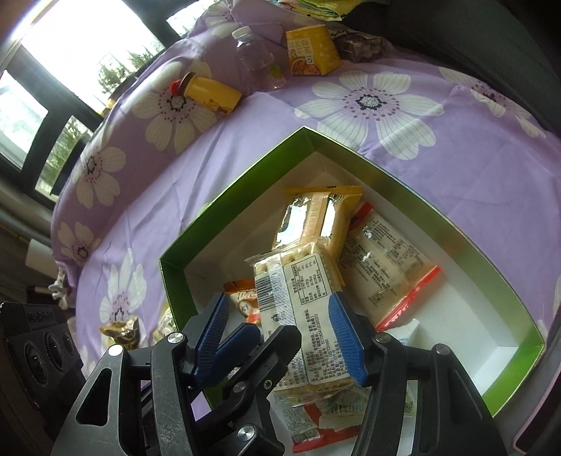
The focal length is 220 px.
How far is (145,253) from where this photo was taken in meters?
0.348

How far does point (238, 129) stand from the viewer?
0.358 meters

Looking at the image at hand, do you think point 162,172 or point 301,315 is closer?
point 301,315

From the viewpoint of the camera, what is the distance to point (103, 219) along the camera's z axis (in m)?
0.501

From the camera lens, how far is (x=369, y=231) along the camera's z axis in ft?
0.601

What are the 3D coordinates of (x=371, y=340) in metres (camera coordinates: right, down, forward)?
(0.037, 0.040, 0.074)

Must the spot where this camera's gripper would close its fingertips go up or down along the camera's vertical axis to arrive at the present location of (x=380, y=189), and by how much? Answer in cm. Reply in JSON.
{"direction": "up", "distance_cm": 7.8}

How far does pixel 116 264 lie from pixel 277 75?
0.549m

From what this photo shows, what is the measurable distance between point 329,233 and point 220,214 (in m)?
0.110

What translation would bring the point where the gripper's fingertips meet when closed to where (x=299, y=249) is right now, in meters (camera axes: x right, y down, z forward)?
(0.014, -0.030, 0.029)

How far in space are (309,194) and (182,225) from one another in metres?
0.218

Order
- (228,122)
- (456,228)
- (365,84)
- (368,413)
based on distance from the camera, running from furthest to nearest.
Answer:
(228,122) → (365,84) → (456,228) → (368,413)

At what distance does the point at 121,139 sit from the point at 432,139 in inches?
25.50

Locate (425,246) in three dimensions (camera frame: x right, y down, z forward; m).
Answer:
(0.120, 0.005, 0.148)

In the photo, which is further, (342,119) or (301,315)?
(342,119)

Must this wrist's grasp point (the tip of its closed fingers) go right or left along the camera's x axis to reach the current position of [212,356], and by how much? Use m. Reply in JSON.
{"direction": "left", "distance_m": 0.030}

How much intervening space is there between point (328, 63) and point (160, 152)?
44.8cm

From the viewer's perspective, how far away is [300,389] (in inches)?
4.32

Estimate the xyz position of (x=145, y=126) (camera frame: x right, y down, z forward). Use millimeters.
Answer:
(-330, -281, 407)

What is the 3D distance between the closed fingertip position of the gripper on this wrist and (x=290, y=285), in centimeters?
2.0

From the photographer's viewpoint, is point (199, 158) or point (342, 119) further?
point (199, 158)

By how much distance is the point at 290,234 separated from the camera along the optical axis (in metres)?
0.187

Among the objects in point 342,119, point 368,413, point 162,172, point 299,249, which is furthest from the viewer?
point 162,172

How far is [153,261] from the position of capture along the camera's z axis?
0.329m

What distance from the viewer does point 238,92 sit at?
39.6cm

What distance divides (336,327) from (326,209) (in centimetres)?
10.8

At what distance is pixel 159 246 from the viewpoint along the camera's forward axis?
1.098ft
